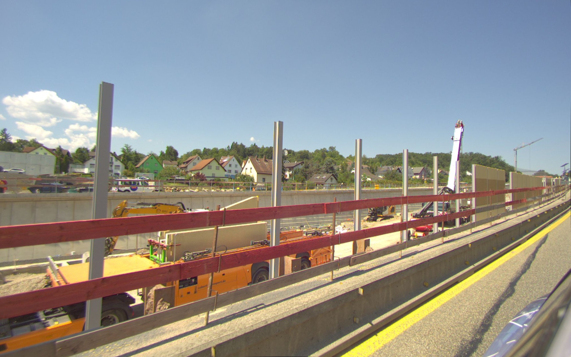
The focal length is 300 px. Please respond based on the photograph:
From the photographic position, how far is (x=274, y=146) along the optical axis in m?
9.65

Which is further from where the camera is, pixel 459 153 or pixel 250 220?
pixel 459 153

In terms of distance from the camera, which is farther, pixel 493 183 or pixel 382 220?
pixel 382 220

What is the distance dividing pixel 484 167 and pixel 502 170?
8.95 metres

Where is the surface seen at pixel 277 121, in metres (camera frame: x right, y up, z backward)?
(-0.15, 1.70, -9.82)

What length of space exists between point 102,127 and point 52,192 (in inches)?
1594

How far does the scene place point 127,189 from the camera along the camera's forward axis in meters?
30.2

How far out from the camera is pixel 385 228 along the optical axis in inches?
1326

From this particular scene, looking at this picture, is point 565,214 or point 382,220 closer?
point 565,214

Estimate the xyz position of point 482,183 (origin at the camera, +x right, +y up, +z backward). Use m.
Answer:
(18.98, -0.79, -27.94)

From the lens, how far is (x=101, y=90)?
614cm

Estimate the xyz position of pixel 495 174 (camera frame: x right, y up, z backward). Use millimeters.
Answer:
(23272, 86, -32144)

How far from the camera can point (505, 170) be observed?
119 ft

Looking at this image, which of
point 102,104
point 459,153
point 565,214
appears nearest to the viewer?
point 102,104

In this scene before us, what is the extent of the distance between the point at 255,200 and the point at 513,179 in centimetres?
4238

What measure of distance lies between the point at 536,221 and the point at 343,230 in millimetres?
25241

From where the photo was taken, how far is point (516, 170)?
41.8 metres

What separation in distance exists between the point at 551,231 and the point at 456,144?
38.5m

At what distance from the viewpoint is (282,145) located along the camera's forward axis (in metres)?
9.66

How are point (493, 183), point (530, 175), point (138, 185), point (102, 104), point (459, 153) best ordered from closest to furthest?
point (102, 104), point (138, 185), point (493, 183), point (459, 153), point (530, 175)

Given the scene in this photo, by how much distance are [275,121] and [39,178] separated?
21435 mm

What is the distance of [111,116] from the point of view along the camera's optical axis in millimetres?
6209

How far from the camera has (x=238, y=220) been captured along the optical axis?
14.2 m
